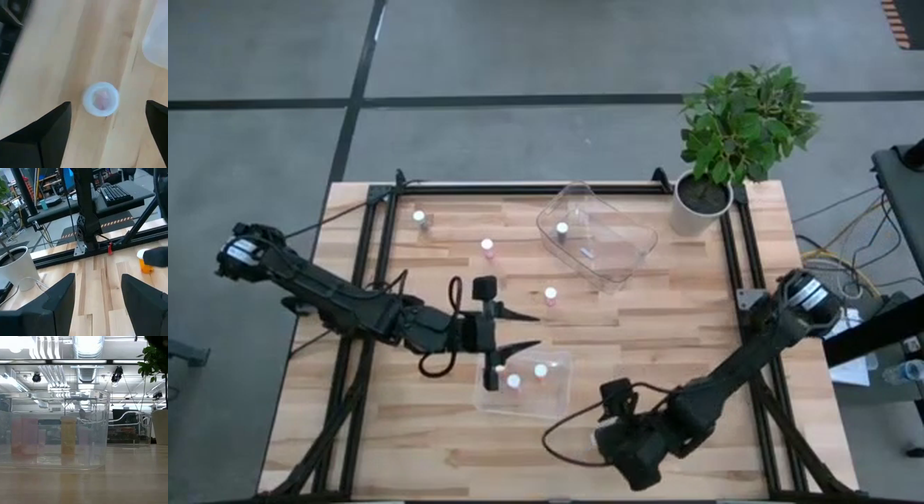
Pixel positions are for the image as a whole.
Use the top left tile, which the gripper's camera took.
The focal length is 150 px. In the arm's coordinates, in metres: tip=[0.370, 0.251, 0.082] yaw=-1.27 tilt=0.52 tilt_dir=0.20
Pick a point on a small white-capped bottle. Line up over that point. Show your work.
Small white-capped bottle: at (101, 99)
Going straight down, the gripper lands at: (103, 108)
Offset right in the picture: about -0.003 m
Offset up in the picture: about 0.011 m
Picture right, in the arm's axes = (cos(yaw), sin(yaw)) = (cos(-1.27), sin(-1.27)) = (0.296, -0.955)
Picture up, in the arm's axes = (-sin(yaw), cos(yaw)) = (0.955, 0.296)
Move = offset right * picture right + offset up * picture up = -0.003 * (0.296, -0.955) + 0.011 * (0.955, 0.296) = (0.010, 0.006) m
New position = tip + move = (0.370, 0.251) + (0.010, 0.006) = (0.380, 0.257) m
Length of the move = sqrt(0.010^2 + 0.006^2) = 0.012 m
Lined up before moving (within 0.02 m)? 0.012 < 0.02, so yes
